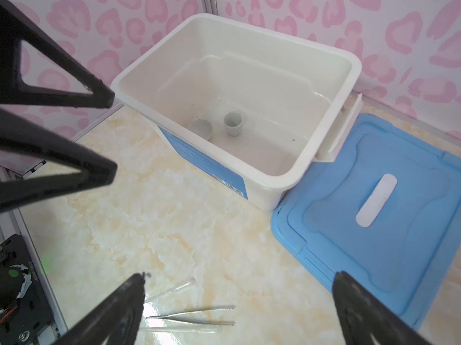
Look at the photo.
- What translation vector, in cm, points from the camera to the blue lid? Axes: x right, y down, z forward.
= 24.8, 11.8, 29.9
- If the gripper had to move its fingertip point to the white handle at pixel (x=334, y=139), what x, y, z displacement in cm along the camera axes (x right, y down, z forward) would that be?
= 11.0, -8.6, 12.4
